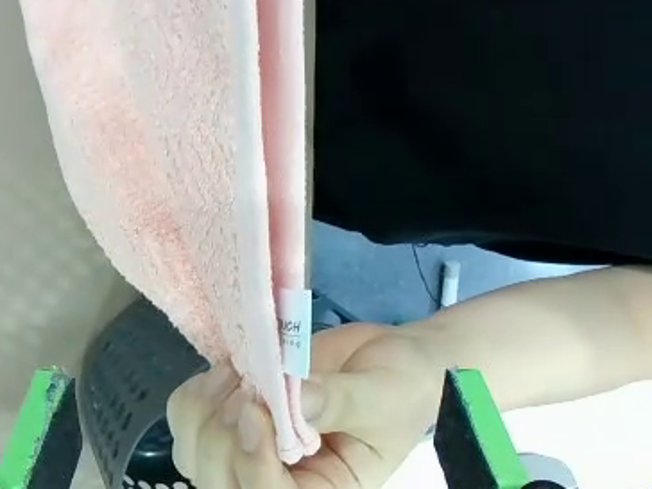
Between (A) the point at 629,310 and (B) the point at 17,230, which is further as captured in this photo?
(B) the point at 17,230

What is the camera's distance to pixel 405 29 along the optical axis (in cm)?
58.2

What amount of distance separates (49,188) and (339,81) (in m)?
0.315

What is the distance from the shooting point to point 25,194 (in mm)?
517

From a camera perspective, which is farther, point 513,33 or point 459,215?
point 459,215

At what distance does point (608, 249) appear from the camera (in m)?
0.504

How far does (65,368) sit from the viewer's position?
0.567 metres

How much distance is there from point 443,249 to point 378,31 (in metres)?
1.637

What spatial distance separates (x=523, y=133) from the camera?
0.510m

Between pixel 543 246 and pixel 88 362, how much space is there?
1.418 ft

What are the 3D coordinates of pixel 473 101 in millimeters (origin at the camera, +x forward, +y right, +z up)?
(539, 129, 121)

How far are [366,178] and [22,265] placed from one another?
0.355 m

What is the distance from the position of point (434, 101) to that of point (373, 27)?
104 mm

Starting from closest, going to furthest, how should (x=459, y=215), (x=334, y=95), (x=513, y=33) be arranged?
(x=513, y=33) < (x=459, y=215) < (x=334, y=95)

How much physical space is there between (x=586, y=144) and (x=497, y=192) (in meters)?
0.106

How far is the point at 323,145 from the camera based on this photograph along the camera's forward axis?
2.331 feet

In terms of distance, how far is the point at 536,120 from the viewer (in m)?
0.497

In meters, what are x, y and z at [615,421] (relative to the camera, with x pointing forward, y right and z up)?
(1.280, 0.633, -0.382)

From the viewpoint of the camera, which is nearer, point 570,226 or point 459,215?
point 570,226

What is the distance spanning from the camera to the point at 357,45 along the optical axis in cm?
63.4

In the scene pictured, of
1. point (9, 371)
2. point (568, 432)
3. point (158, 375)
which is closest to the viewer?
point (158, 375)

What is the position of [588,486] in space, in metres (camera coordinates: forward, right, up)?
(1.272, 0.582, -0.522)

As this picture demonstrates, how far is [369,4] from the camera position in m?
0.610
